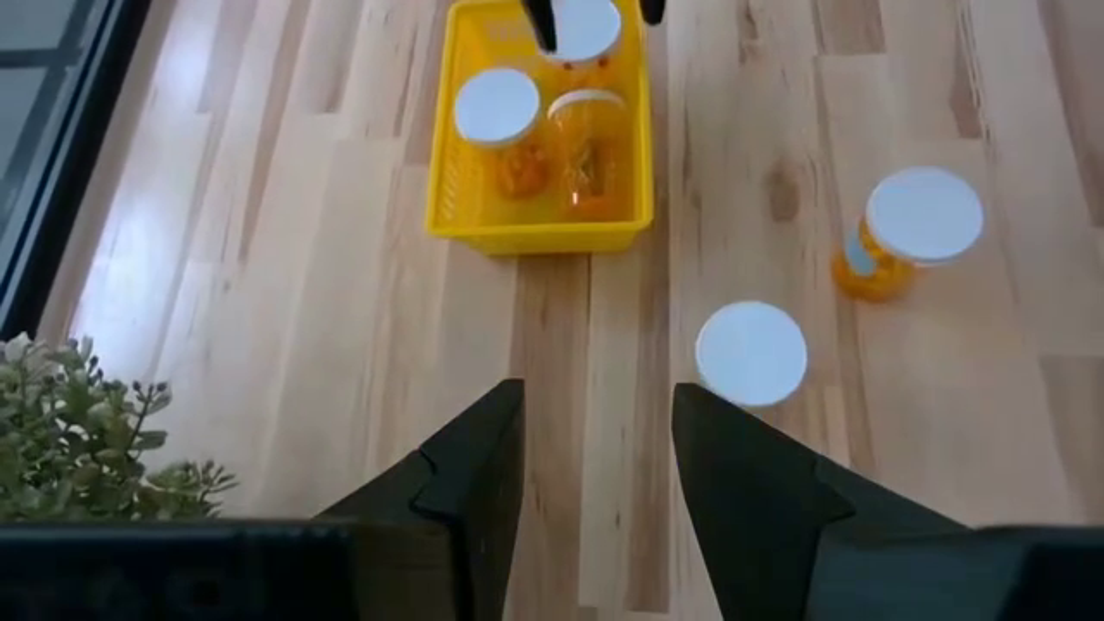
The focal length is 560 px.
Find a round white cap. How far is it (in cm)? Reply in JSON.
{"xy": [749, 352], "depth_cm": 23.4}
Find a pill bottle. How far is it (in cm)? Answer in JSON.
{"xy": [918, 230], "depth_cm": 24.0}
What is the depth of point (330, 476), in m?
0.308
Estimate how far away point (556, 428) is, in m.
0.299
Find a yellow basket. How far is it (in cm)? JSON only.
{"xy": [461, 199], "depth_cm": 31.7}
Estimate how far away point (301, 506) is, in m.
0.305
